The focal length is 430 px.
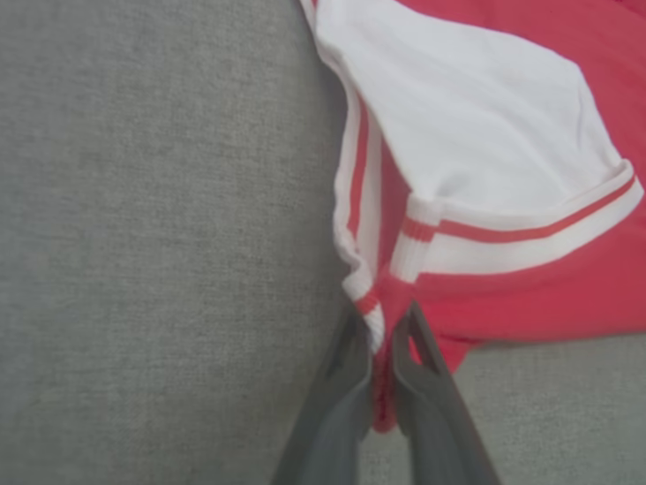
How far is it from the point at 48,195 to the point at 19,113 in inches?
0.93

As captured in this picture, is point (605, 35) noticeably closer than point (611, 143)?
No

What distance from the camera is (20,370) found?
10.6cm

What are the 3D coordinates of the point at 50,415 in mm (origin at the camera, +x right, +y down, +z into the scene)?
(-62, 40, 105)

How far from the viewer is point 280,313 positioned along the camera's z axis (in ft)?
0.419

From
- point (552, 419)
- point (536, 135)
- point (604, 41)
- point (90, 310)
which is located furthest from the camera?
point (604, 41)

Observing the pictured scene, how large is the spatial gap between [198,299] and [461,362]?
0.084 meters

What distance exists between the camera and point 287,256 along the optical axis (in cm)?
13.3

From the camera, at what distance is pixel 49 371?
10.7cm

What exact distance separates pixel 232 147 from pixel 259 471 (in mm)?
93

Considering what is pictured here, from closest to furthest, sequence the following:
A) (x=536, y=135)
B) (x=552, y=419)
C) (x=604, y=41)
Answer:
(x=552, y=419) < (x=536, y=135) < (x=604, y=41)

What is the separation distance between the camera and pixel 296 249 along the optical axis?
0.443ft

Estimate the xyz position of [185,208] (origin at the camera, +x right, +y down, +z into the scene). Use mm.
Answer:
(-38, -9, 129)

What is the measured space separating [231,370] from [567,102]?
0.181 meters

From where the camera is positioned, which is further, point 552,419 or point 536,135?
point 536,135

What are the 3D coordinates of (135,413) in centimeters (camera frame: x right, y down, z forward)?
(-4.5, 4.2, 10.9)

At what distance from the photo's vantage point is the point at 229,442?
11.1 centimetres

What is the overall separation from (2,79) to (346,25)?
0.342 ft

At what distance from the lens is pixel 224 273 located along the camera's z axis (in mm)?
126

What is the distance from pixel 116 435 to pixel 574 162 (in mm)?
189

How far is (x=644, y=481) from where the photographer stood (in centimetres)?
14.0

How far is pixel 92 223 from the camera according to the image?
12.0 cm

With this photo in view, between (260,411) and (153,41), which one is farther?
(153,41)
